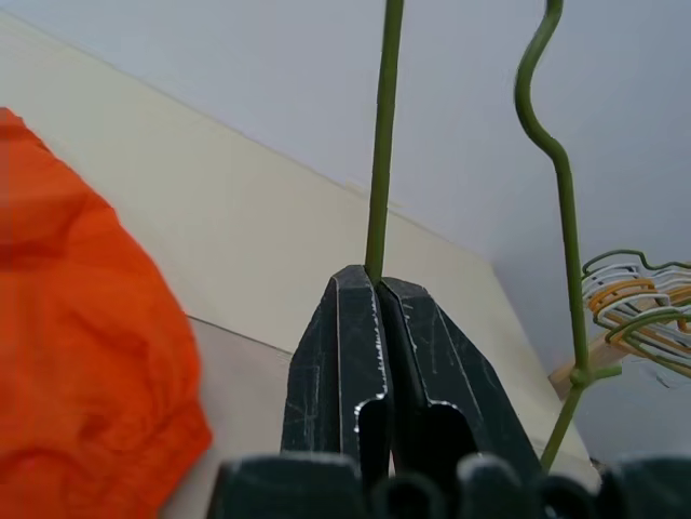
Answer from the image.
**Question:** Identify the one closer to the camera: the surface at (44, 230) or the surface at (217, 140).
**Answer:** surface at (44, 230)

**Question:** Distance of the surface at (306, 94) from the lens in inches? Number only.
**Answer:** 22.9

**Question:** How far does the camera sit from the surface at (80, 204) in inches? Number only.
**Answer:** 11.3

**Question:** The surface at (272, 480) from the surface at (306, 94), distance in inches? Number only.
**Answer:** 23.2

